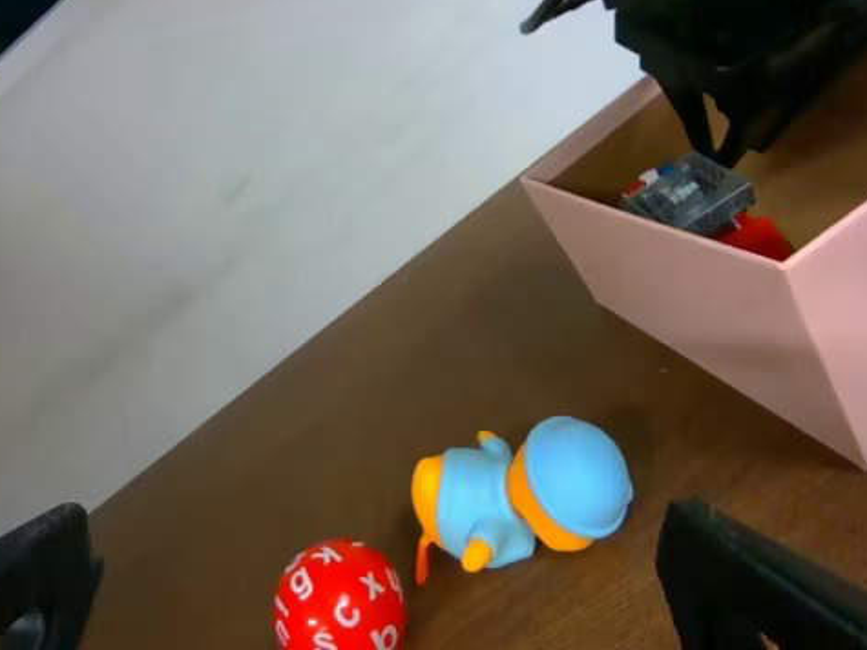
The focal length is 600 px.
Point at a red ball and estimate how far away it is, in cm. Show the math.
Pixel: (338, 592)
Endpoints: (276, 595), (404, 595)
Span in pixels = 404 - 276 = 128 px
True span ≈ 6.0 cm
Distance = focal length * true span / span in pixels = 600 * 6.0 / 128 = 28.1 cm
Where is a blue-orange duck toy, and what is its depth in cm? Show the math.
Pixel: (497, 501)
Endpoints: (417, 514), (626, 470)
Span in pixels = sqrt((626 - 417)^2 + (514 - 470)^2) = 214 px
True span ≈ 10.1 cm
Distance = focal length * true span / span in pixels = 600 * 10.1 / 214 = 28.3 cm
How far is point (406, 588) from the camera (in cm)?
31.7
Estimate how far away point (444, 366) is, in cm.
45.1
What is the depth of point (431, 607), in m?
0.299
